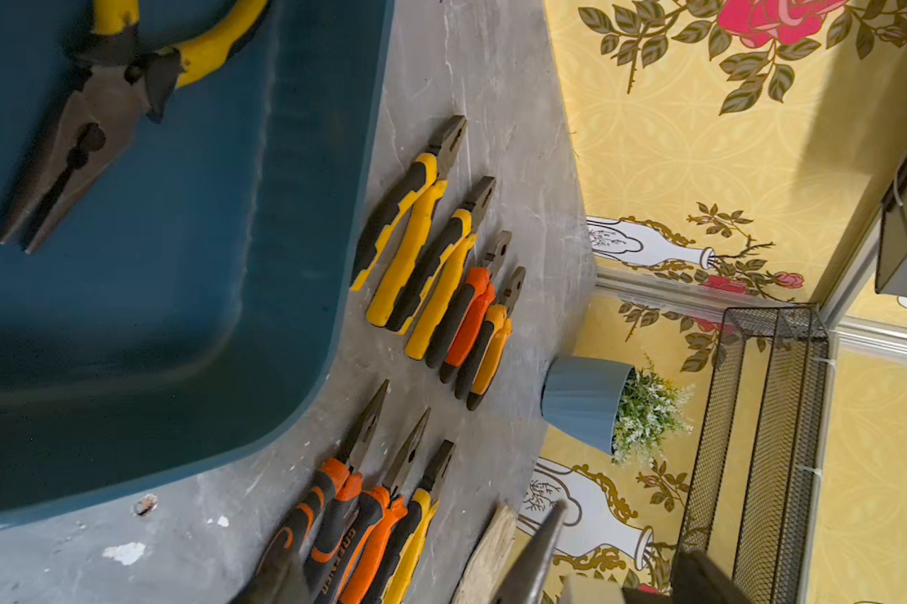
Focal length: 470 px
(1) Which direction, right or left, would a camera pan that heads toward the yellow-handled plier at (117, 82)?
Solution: left
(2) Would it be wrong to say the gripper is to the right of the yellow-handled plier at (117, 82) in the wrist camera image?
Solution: no
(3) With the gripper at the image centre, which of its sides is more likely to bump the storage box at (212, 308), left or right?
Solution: left
